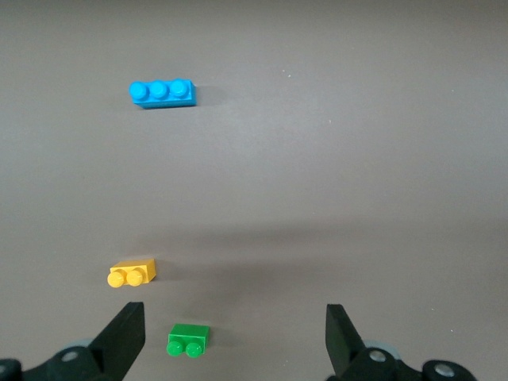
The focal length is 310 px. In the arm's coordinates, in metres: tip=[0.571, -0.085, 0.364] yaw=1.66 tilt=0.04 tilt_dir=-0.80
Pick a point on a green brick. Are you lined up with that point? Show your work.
Green brick: pixel (187, 337)
Spot straight below the gripper: (256, 205)
Gap right in the image ≈ -0.120 m
Gap up in the image ≈ -0.216 m
Image right, in the arm's axes = (cos(yaw), sin(yaw)) = (cos(1.66), sin(1.66)) = (-0.089, 0.996)
Image up, in the arm's axes = (-sin(yaw), cos(yaw)) = (-0.996, -0.089)
Move = gap right · image right + gap up · image up = -0.120 · (-0.089, 0.996) + (-0.216) · (-0.996, -0.089) = (0.226, -0.100) m
Goal = tip + move = (0.571, -0.085) + (0.226, -0.100) = (0.797, -0.185) m
Distance to move = √(0.226² + (-0.100)²) = 0.247 m
Lined up (within 0.02 m)? 0.247 ≥ 0.02, so no
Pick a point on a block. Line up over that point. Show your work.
Block: pixel (177, 93)
Spot straight below the gripper: (256, 205)
Gap right in the image ≈ -0.116 m
Gap up in the image ≈ 0.184 m
Image right, in the arm's axes = (cos(yaw), sin(yaw)) = (cos(1.66), sin(1.66)) = (-0.089, 0.996)
Image up, in the arm's axes = (-sin(yaw), cos(yaw)) = (-0.996, -0.089)
Move = gap right · image right + gap up · image up = -0.116 · (-0.089, 0.996) + 0.184 · (-0.996, -0.089) = (-0.173, -0.132) m
Goal = tip + move = (0.571, -0.085) + (-0.173, -0.132) = (0.398, -0.217) m
Distance to move = √((-0.173)² + (-0.132)²) = 0.218 m
Lined up to begin with (within 0.02 m)? 0.218 ≥ 0.02, so no
